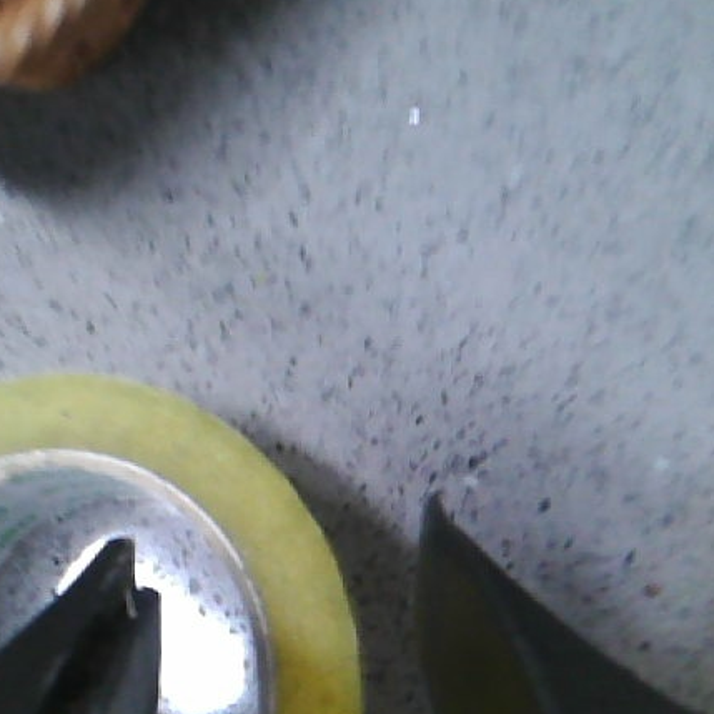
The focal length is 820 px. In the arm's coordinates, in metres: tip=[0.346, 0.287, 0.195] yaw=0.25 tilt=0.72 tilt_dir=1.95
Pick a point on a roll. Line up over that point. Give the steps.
Roll: pixel (305, 621)
Going straight down, the gripper lands at: (305, 607)
Gap right in the image ≈ 0.000 m
Gap up in the image ≈ -0.002 m
Image right, in the arm's axes = (cos(yaw), sin(yaw)) = (cos(0.25), sin(0.25)) = (0.969, 0.247)
Image up, in the arm's axes = (-sin(yaw), cos(yaw)) = (-0.247, 0.969)
Move = gap right × image right + gap up × image up = 0.000 × (0.969, 0.247) + (-0.002) × (-0.247, 0.969) = (0.000, -0.002) m
Goal = tip + move = (0.346, 0.287) + (0.000, -0.002) = (0.346, 0.285) m
Distance to move = √(0.000² + (-0.002)²) = 0.002 m
Lined up already (within 0.02 m)? 0.002 < 0.02, so yes
